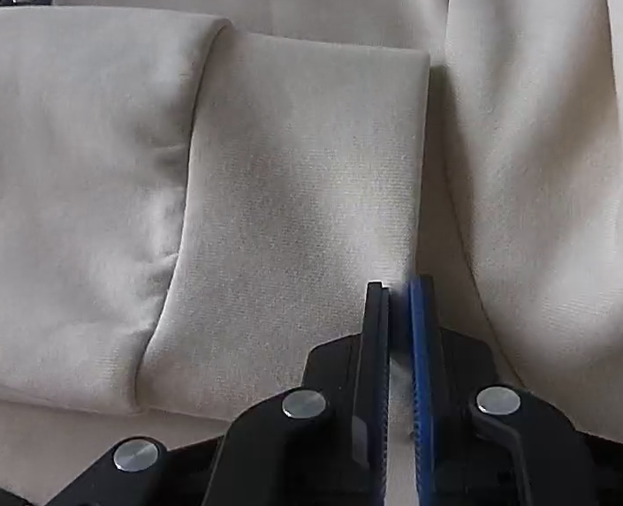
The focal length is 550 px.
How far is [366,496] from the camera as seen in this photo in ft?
0.24

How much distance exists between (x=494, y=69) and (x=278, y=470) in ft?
0.38

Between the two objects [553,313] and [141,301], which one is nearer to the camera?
[553,313]

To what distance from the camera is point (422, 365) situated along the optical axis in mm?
93

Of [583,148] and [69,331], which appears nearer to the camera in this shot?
[583,148]

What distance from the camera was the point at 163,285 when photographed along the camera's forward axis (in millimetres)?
140

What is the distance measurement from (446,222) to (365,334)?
0.04m

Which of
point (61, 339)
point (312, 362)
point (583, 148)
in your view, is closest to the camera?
point (312, 362)

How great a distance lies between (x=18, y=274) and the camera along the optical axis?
0.526 feet

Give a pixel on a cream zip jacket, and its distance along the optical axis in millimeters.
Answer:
(314, 157), 142 millimeters

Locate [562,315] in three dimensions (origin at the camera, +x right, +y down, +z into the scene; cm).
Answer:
(5.5, 1.5, 11.2)

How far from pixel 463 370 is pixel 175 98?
111mm

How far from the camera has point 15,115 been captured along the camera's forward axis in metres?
0.18

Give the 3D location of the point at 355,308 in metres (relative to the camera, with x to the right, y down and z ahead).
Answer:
(0.010, 0.014, 0.131)

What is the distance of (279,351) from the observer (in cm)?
12.9

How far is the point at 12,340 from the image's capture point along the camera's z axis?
0.15 metres

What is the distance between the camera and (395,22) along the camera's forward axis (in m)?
0.17
